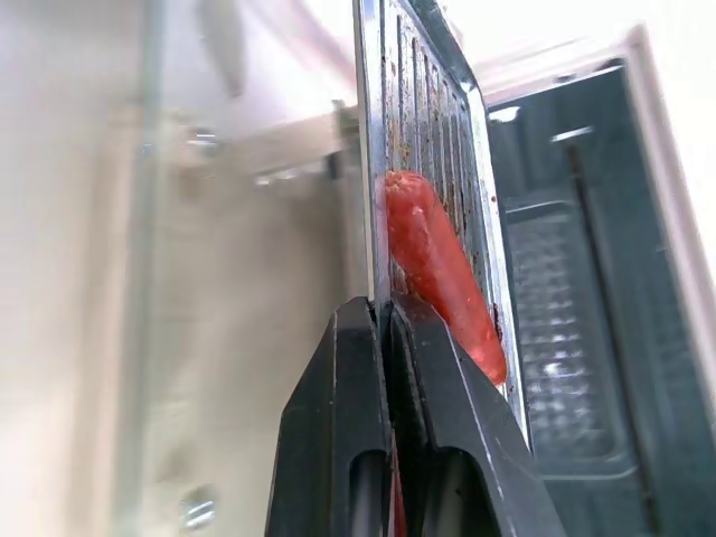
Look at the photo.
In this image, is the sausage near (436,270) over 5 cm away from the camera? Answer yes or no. yes
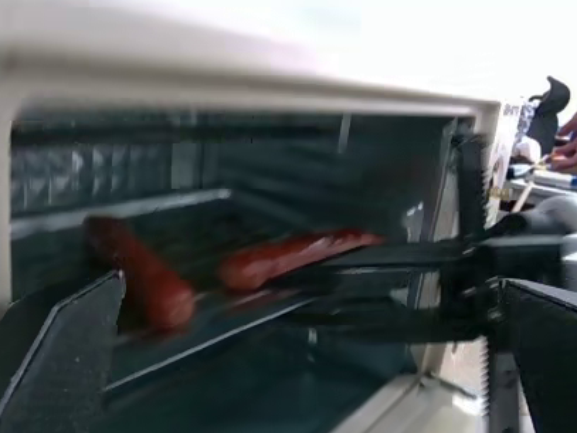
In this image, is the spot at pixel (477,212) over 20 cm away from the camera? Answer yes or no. yes
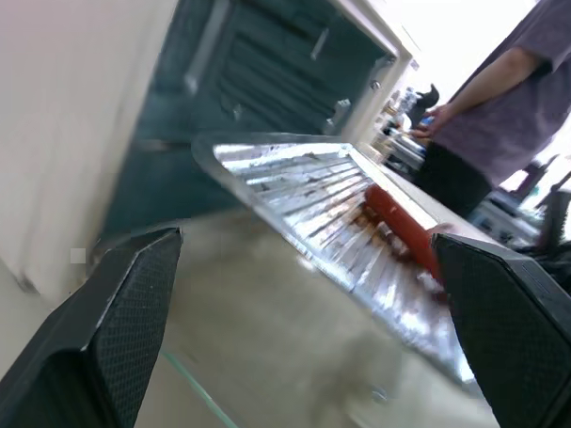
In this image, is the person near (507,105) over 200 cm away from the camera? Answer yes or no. no
